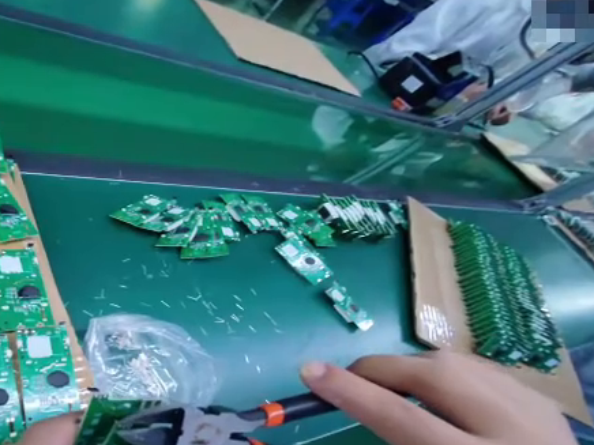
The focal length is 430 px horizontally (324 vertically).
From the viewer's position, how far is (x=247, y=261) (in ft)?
1.536

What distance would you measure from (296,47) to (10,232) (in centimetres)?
103.3

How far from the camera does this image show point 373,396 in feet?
0.532

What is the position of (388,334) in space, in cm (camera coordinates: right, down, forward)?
(10.0, 17.6, 56.1)

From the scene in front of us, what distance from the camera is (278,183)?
636 millimetres

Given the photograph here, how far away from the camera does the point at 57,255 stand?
0.314 m

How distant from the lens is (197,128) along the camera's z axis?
3.037 ft

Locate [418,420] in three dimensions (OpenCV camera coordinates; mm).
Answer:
(40, 89, 160)

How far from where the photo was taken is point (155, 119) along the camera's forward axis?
80.6cm

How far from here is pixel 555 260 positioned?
1.379 metres

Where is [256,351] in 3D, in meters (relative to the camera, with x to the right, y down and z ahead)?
(-0.033, 0.152, 0.388)

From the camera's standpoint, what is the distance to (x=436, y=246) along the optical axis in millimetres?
785

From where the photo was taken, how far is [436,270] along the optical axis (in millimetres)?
729
